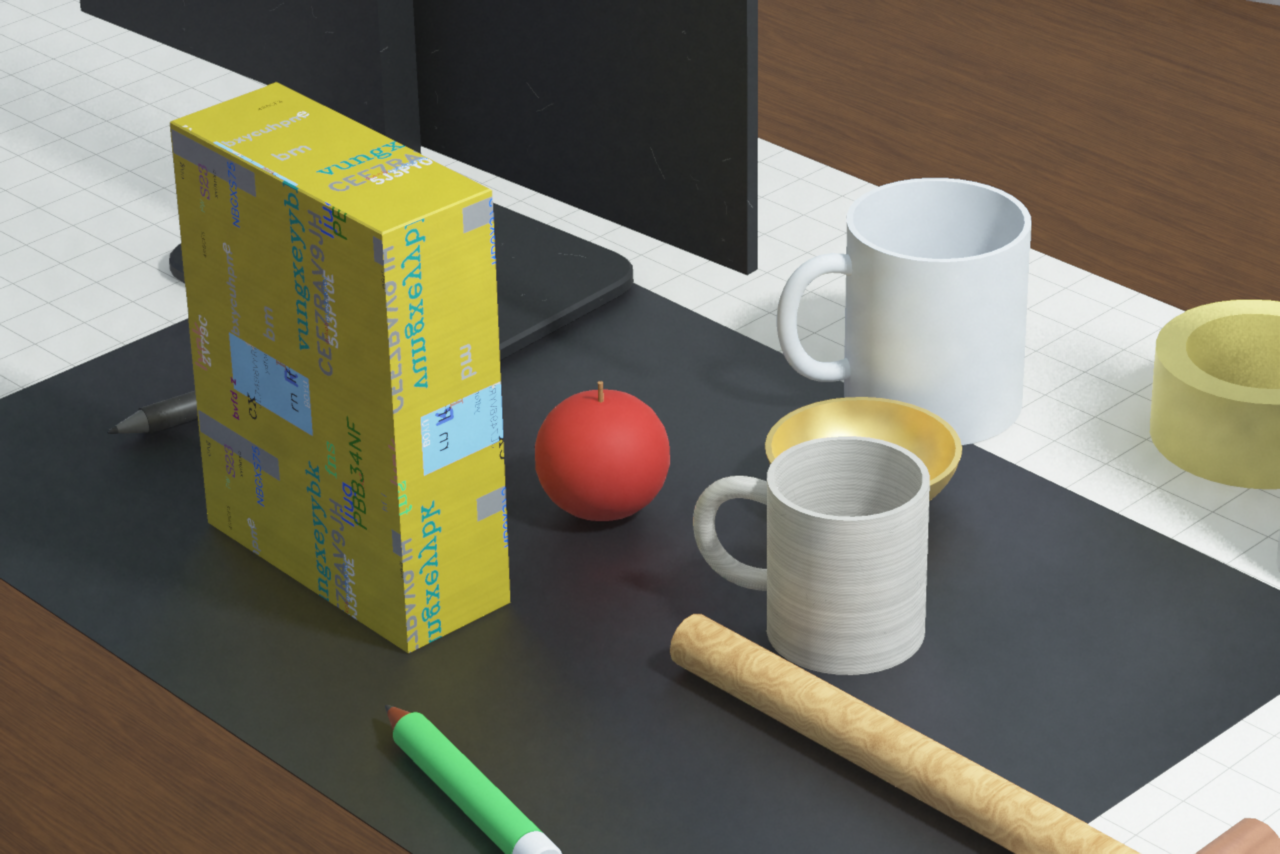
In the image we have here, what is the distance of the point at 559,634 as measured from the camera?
153.8 cm

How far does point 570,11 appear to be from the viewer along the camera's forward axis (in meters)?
1.660

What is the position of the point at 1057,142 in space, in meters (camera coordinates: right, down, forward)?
(0.450, -0.307, 3.618)

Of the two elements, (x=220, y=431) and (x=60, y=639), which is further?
(x=60, y=639)

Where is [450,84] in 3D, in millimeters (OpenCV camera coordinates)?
(-98, -178, 1744)

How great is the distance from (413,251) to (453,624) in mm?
197

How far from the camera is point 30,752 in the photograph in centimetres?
268.7

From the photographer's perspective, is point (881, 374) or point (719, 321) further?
point (719, 321)

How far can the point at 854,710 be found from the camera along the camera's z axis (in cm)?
143.9

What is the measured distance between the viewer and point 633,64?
1.644m

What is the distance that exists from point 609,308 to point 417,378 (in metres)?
0.355

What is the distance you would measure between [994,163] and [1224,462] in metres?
1.965

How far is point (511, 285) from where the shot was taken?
5.938 ft

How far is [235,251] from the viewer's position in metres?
1.513

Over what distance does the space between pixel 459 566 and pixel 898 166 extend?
2106 millimetres

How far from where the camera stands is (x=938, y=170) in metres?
3.564

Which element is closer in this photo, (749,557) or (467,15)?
(749,557)

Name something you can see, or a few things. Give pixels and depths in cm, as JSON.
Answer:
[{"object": "monitor", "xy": [525, 115], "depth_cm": 171.4}]
